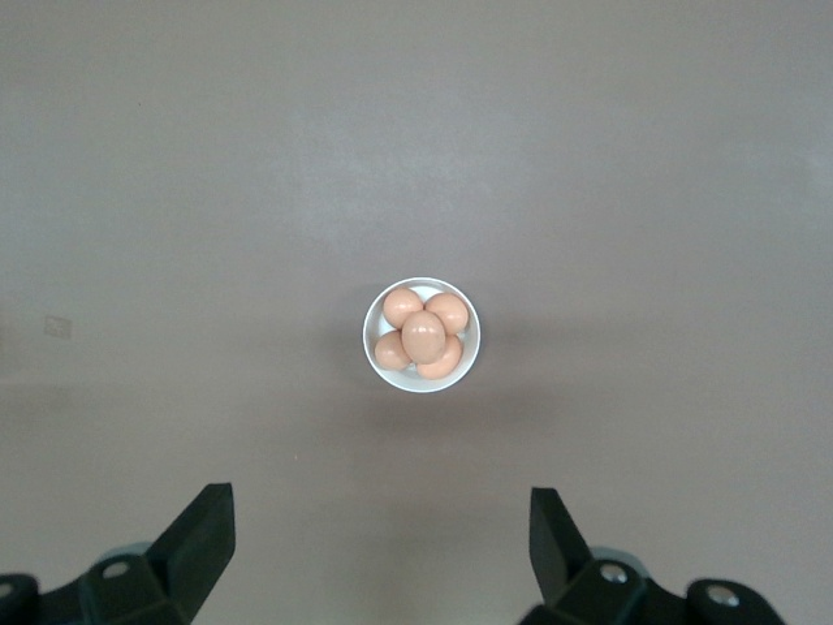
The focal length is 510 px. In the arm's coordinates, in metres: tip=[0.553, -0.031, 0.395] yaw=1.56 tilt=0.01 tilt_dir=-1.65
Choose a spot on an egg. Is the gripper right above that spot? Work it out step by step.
Egg: pixel (423, 332)
Spot straight below the gripper: (409, 336)
Gap right in the picture: about 0.014 m
Gap up in the picture: about 0.004 m
Picture right, in the arm's axes = (cos(yaw), sin(yaw)) = (cos(1.56), sin(1.56)) = (0.011, 1.000)
Picture up, in the arm's axes = (-sin(yaw), cos(yaw)) = (-1.000, 0.011)
Move = gap right * picture right + gap up * picture up = 0.014 * (0.011, 1.000) + 0.004 * (-1.000, 0.011) = (-0.004, 0.014) m
Target = tip + move = (0.553, -0.031) + (-0.004, 0.014) = (0.549, -0.017) m
Length of the move = sqrt((-0.004)^2 + 0.014^2) = 0.015 m
Lined up (within 0.02 m)? 0.015 < 0.02, so yes
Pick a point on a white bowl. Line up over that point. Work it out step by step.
White bowl: pixel (426, 287)
Spot straight below the gripper: (409, 336)
Gap right in the picture: about 0.018 m
Gap up in the picture: about 0.045 m
Picture right, in the arm's axes = (cos(yaw), sin(yaw)) = (cos(1.56), sin(1.56)) = (0.011, 1.000)
Picture up, in the arm's axes = (-sin(yaw), cos(yaw)) = (-1.000, 0.011)
Move = gap right * picture right + gap up * picture up = 0.018 * (0.011, 1.000) + 0.045 * (-1.000, 0.011) = (-0.045, 0.018) m
Target = tip + move = (0.553, -0.031) + (-0.045, 0.018) = (0.508, -0.013) m
Length of the move = sqrt((-0.045)^2 + 0.018^2) = 0.048 m
Lined up before the move (within 0.02 m)? 0.048 >= 0.02, so no
